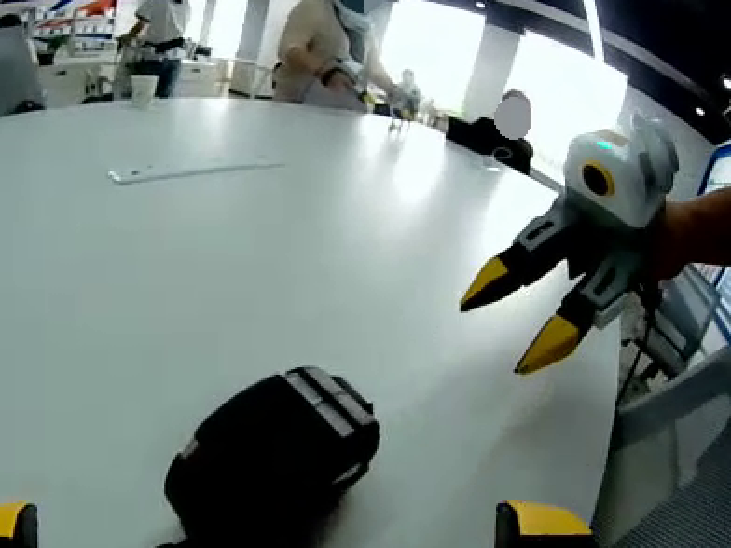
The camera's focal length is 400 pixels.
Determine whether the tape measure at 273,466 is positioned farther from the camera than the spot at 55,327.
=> no
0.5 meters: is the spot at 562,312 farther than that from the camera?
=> no
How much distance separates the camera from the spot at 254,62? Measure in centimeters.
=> 475.9 centimeters
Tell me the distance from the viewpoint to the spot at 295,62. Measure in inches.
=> 54.9 inches
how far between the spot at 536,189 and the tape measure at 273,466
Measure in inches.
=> 67.3 inches
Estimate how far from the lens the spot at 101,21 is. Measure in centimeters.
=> 354.4 centimeters
